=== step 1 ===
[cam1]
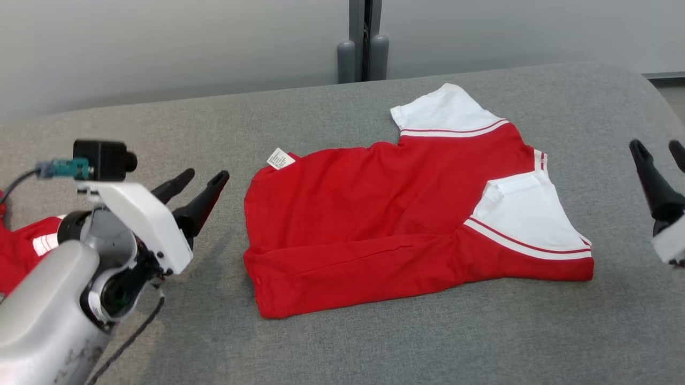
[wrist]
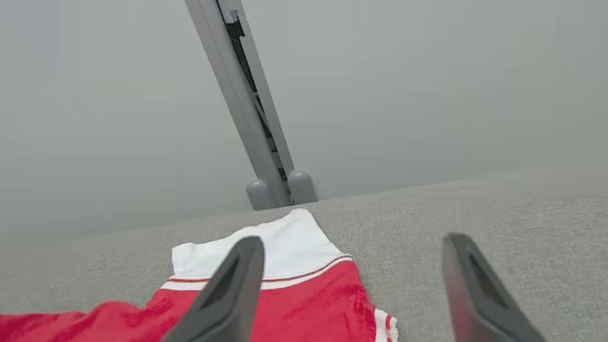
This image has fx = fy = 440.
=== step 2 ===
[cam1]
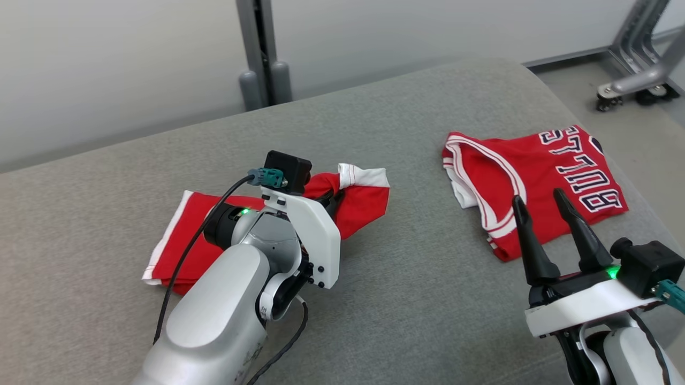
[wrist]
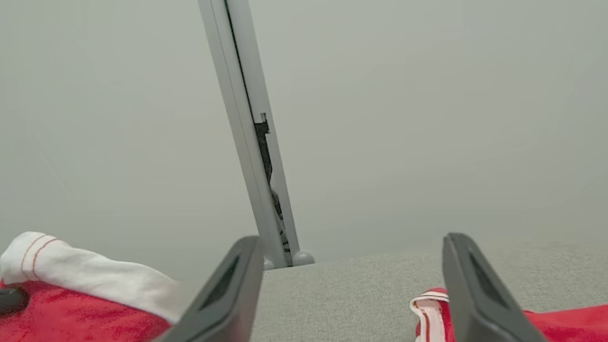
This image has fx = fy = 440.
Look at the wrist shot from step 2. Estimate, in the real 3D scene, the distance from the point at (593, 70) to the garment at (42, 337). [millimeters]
Around 792 mm.

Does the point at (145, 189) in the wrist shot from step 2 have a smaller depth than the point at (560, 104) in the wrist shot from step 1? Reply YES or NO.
NO.

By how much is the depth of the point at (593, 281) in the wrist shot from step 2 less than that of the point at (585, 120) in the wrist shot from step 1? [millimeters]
263 mm.

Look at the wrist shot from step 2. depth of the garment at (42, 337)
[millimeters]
Around 205 mm.

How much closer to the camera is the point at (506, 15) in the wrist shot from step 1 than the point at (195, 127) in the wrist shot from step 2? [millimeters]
173 mm.

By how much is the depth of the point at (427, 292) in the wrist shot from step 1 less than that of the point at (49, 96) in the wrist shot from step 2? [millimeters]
438 mm.

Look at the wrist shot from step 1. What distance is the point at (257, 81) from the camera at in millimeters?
Around 676 mm.

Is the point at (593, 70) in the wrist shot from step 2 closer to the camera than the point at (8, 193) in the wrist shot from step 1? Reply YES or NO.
YES.

